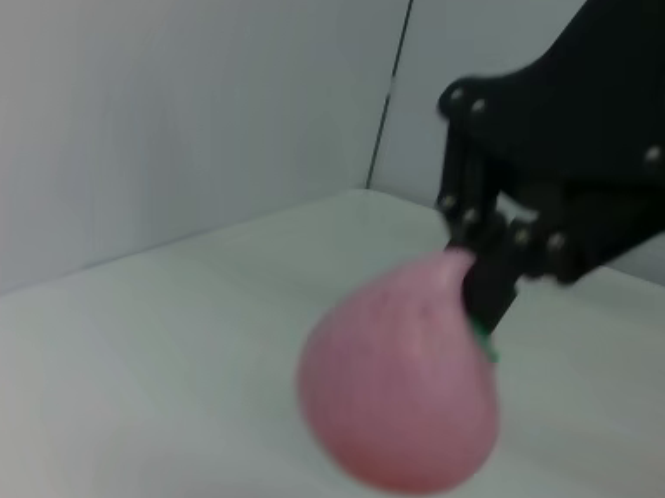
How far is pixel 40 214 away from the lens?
0.586 m

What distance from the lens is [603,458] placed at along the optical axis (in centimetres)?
54.4

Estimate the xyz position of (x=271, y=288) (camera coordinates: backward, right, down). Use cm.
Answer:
(-67.1, -3.9, 2.5)

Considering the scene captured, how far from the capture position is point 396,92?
922 millimetres

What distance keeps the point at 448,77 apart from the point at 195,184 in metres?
0.285

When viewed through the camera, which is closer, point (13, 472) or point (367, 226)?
point (13, 472)

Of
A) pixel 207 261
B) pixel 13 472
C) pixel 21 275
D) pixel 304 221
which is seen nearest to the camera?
pixel 13 472

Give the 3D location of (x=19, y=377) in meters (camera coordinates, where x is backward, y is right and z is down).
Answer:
(-0.500, -0.149, 0.061)

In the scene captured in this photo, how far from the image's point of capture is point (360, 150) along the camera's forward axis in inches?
35.56

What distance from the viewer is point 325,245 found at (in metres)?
0.773

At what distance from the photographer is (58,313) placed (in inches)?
22.62

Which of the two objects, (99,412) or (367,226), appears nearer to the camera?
(99,412)

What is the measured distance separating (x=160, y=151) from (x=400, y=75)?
1.041 ft

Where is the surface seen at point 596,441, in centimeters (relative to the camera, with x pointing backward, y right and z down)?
(-56.0, 13.8, 10.1)

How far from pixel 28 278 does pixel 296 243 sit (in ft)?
0.732

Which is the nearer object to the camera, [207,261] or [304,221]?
[207,261]

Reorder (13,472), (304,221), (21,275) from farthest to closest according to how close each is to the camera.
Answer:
(304,221), (21,275), (13,472)

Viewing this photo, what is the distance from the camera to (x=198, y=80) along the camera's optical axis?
0.668 m

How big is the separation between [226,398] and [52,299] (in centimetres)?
13.4

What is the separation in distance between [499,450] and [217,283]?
219 millimetres

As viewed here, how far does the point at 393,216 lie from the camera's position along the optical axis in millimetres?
881

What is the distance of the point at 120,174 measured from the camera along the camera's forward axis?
634 mm

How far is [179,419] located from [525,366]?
234mm
